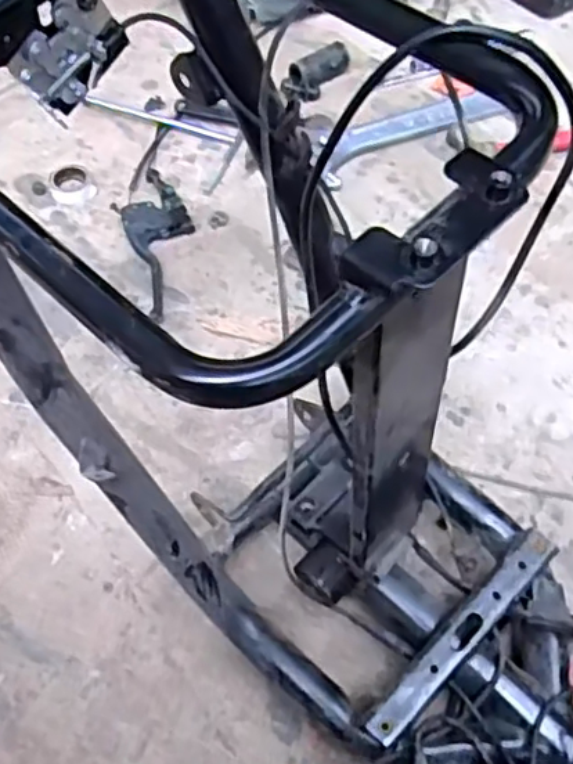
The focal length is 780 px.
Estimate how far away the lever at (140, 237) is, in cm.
83.3
